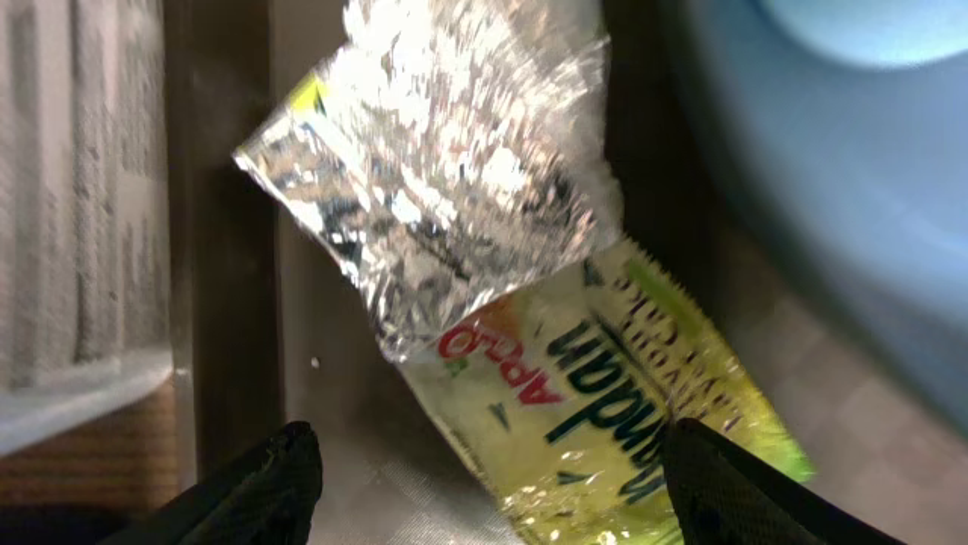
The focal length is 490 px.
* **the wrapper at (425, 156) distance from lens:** 99 mm
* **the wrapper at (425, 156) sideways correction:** left: 12 mm
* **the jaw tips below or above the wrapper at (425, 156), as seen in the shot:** below
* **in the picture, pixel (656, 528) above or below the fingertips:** below
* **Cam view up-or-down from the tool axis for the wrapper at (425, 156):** up
